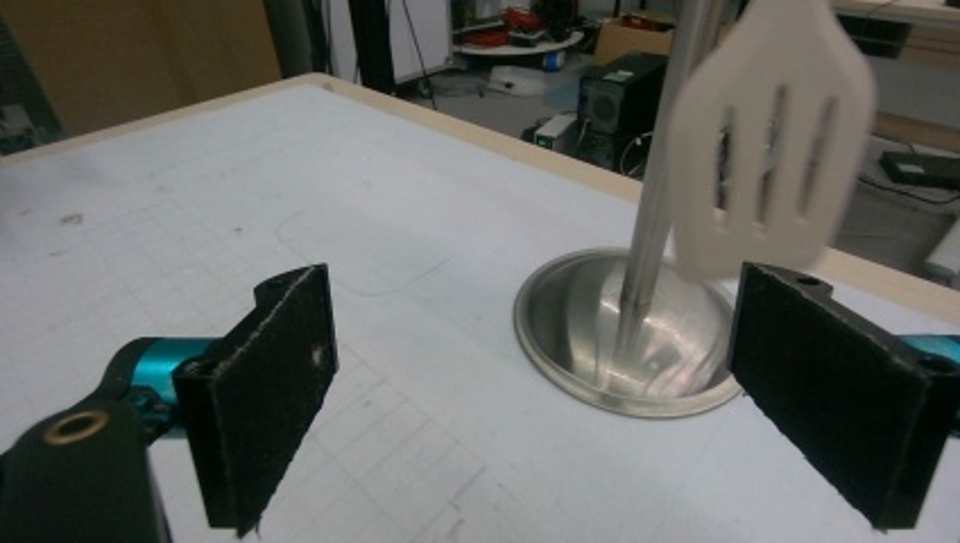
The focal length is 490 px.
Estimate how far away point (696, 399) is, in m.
0.252
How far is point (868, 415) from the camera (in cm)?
6.7
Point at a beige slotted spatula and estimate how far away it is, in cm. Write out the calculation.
Location: (777, 96)
Endpoints: (669, 140), (866, 140)
Size in pixels = 866 - 669 = 197 px
Actual size ~ 7.9 cm
Distance = focal length * actual size / size in pixels = 490 * 7.9 / 197 = 19.6 cm
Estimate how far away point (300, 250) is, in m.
0.379
